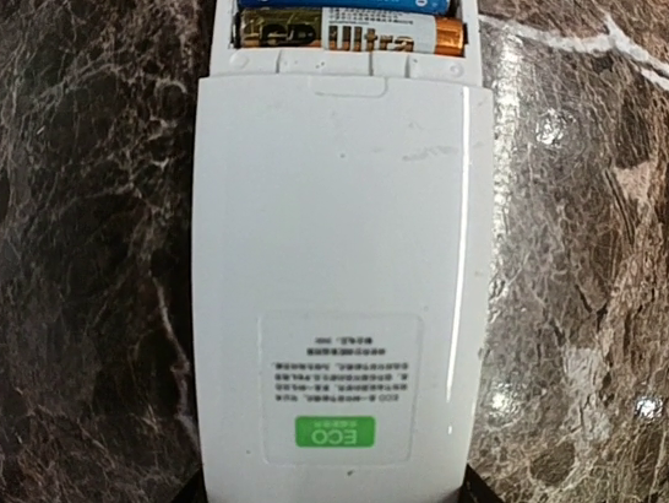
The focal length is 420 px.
What depth would a depth sensor at the camera report for the spot at pixel (168,28), in cm? A rough figure will do. Tell me briefly. Looks like 8 cm.
How far is the spot at pixel (330,4) to the spot at pixel (647,464), in cm? A rough figure will do. Tell me briefly. ~17 cm
I need to know if the spot at pixel (61,377) is closer than 20 cm to the camera. True or false? True
